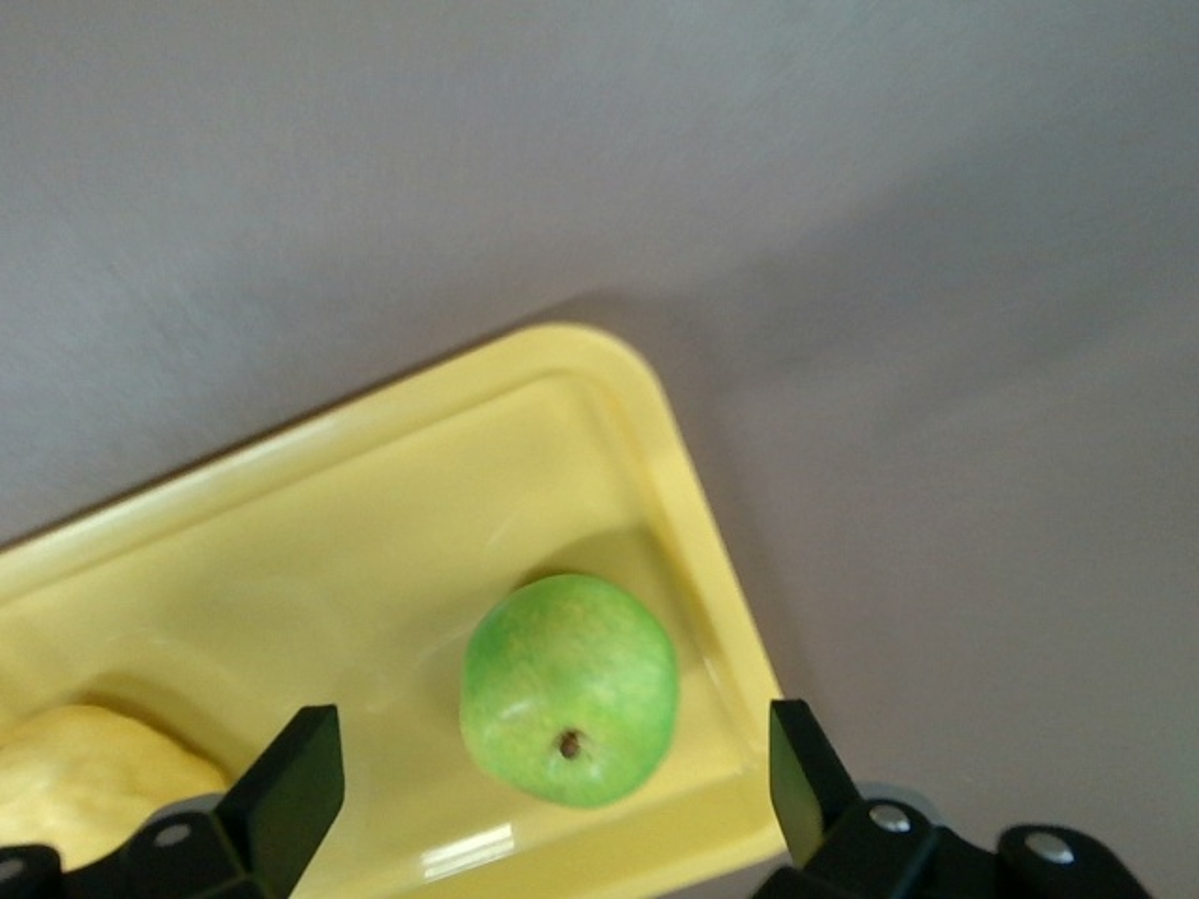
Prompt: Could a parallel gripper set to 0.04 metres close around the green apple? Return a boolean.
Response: false

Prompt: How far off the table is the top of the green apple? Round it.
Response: 0.07 metres

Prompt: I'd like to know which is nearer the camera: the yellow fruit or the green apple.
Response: the green apple

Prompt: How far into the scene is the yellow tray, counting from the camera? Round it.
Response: 0.29 metres

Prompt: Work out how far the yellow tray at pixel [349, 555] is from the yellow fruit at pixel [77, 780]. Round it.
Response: 0.14 metres

